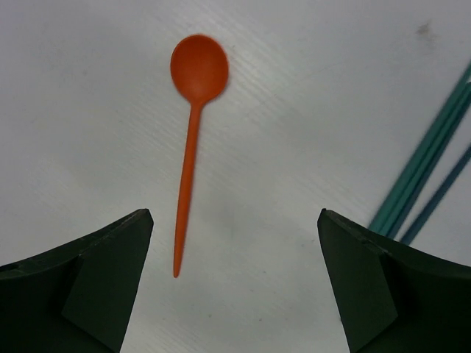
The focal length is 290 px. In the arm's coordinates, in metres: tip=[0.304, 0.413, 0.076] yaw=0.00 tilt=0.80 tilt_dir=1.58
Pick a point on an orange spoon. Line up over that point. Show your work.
Orange spoon: pixel (199, 62)
Spot straight below the gripper: (235, 198)
Gap right in the image ≈ -0.024 m
Gap up in the image ≈ 0.094 m
Image right, in the arm's axes = (cos(yaw), sin(yaw)) = (cos(0.00), sin(0.00)) = (1.000, 0.000)
Image up, in the arm's axes = (-sin(yaw), cos(yaw)) = (0.000, 1.000)
Move = gap right × image right + gap up × image up = -0.024 × (1.000, 0.000) + 0.094 × (0.000, 1.000) = (-0.024, 0.094) m
New position = tip + move = (0.304, 0.413) + (-0.024, 0.094) = (0.280, 0.507) m
Length of the move = √((-0.024)² + 0.094²) = 0.097 m
Lined up before moving (within 0.02 m)? 0.097 ≥ 0.02, so no
